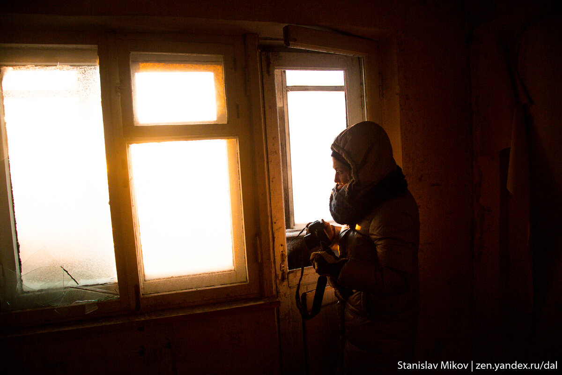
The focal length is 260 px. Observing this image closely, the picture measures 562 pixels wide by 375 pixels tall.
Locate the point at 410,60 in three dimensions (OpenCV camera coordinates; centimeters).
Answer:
(82, -81, 163)

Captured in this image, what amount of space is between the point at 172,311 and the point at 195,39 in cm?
155

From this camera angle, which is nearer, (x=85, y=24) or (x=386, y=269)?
(x=386, y=269)

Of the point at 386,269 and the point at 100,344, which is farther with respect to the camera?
the point at 100,344

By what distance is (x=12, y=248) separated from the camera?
1378 millimetres

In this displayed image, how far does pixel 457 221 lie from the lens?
175 centimetres

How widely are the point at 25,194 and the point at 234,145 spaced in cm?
116

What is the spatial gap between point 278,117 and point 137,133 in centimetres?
101

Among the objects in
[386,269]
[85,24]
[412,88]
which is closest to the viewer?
[386,269]

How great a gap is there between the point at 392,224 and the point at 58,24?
1934 mm

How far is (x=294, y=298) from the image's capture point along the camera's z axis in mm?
1656

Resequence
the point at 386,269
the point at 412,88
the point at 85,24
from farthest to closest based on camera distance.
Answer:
1. the point at 412,88
2. the point at 85,24
3. the point at 386,269

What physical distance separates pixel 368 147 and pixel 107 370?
5.80ft

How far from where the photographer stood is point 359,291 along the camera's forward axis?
1.22 metres

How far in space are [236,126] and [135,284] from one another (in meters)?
1.05

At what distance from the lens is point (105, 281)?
4.86 feet

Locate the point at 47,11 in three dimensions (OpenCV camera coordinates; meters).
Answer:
(-1.13, -0.85, 1.24)

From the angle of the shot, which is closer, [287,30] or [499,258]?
[287,30]

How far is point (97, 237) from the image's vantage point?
146 cm

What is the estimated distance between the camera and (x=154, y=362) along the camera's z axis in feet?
4.61

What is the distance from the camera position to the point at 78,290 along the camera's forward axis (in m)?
1.44

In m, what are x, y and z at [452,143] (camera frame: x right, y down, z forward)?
(1.15, -0.30, 1.73)

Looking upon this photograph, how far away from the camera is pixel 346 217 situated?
1249 millimetres
